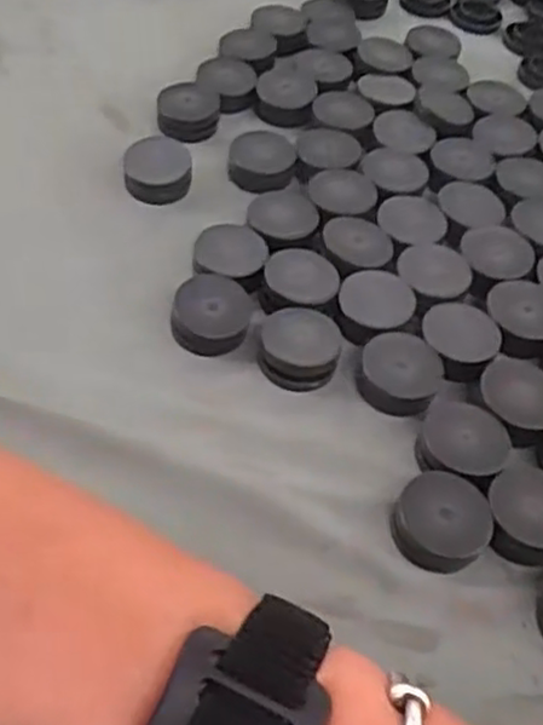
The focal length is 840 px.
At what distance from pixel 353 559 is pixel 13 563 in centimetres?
14.2

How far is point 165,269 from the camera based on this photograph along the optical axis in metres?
0.38

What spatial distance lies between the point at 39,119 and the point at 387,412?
0.25 meters

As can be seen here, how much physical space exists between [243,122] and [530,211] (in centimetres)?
15.5

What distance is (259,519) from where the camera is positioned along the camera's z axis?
0.31m

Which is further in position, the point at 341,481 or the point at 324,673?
the point at 341,481

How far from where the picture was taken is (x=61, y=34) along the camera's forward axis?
1.540ft

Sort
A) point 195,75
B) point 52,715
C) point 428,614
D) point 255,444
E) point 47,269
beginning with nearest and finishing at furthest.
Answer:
1. point 52,715
2. point 428,614
3. point 255,444
4. point 47,269
5. point 195,75

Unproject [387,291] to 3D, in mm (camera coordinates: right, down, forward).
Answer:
(50, -32, 372)

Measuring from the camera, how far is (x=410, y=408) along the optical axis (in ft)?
1.14

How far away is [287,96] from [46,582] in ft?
1.09

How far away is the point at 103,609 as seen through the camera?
199mm

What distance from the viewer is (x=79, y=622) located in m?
0.20

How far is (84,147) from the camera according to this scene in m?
0.43

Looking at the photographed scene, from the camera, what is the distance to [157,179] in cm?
40.6

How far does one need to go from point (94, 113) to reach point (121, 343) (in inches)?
6.21

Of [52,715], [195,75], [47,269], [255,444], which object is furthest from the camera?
[195,75]

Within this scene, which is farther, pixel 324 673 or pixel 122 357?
pixel 122 357

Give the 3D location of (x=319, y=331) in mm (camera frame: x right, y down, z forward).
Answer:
(20, -13, 356)

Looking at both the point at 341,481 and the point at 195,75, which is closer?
the point at 341,481

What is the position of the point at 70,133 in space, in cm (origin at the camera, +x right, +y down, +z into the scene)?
(-10.8, -12.3, 43.7)

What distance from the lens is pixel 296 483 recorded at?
12.64 inches

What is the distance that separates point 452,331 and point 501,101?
0.18 metres
